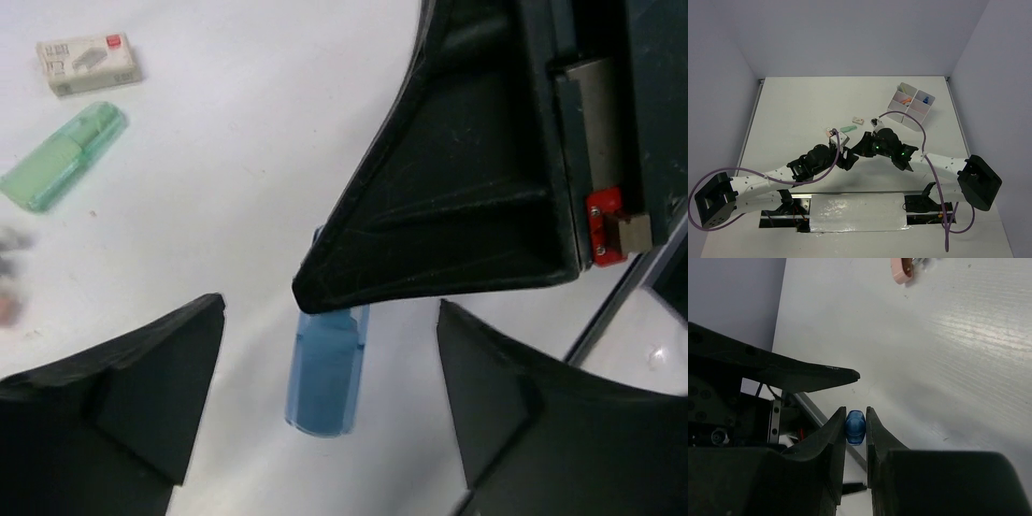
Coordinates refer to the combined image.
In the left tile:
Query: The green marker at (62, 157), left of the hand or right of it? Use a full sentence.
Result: Relative to the end effector, the green marker at (62, 157) falls on the left.
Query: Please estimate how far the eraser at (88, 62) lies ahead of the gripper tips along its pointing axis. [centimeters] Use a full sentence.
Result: The fingertips would come level with the eraser at (88, 62) after a forward move of 19.0 cm.
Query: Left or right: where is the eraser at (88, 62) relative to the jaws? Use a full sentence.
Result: For alignment with the eraser at (88, 62), the direction of travel is left.
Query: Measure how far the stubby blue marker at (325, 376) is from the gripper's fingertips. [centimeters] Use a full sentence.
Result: The Euclidean distance from the gripper fingertips to the stubby blue marker at (325, 376) is 2.3 cm.
